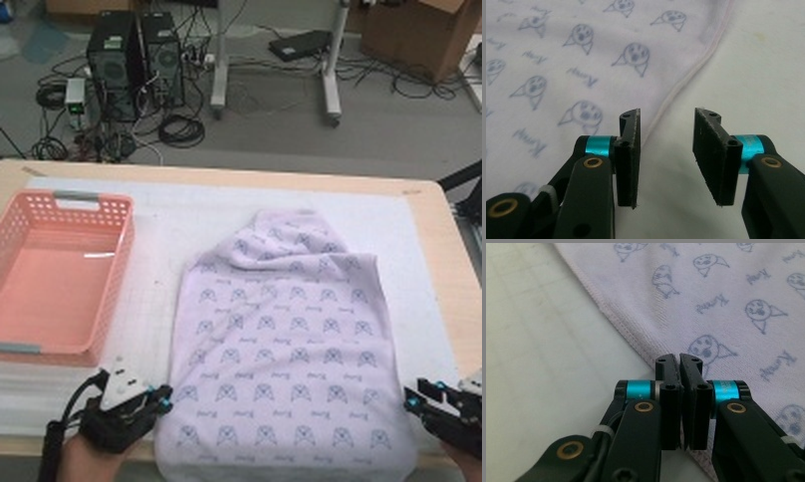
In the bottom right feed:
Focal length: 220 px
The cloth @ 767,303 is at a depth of 15.3 centimeters.
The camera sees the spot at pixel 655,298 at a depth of 14.1 centimeters.
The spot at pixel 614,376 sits 11.8 centimeters from the camera.
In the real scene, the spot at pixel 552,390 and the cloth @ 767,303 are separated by 15.3 centimeters, point to point.
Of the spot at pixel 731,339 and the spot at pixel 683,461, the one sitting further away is the spot at pixel 731,339.
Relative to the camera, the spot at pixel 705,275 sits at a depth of 16.4 centimeters.
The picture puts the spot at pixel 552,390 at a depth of 11.2 centimeters.
